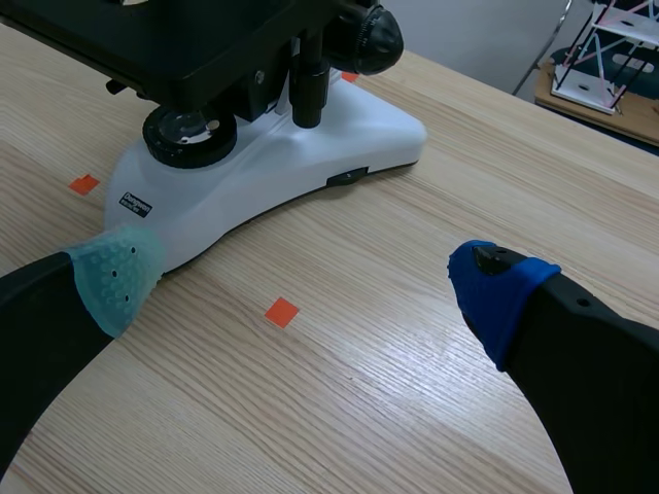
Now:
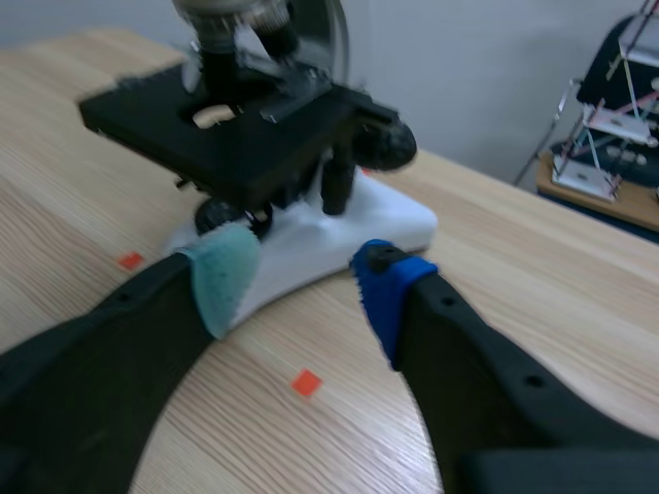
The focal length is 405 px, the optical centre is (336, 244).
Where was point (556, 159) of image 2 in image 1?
[557, 67]
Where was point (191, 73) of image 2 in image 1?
out of view
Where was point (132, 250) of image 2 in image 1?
[83, 172]
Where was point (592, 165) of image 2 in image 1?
[596, 74]
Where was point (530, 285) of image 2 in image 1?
[524, 203]
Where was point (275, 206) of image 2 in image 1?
[239, 118]
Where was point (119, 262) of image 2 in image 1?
[70, 187]
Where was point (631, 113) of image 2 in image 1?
[645, 13]
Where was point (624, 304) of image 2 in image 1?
[621, 222]
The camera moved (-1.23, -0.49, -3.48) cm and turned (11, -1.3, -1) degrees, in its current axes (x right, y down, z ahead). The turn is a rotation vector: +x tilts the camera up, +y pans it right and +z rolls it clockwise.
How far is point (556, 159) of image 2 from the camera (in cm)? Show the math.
In image 1: (557, 67)
Lens distortion: small
Without the rotation = (557, 67) rotated by (-11, 1.3, 1) degrees = (557, 156)
Parallax in y = 156 - 159 = -3 px, too small to triangulate
Depth ≈ 116.1 cm
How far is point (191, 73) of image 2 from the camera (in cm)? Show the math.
In image 1: out of view, so can't triangulate
Depth ≈ 27.1 cm
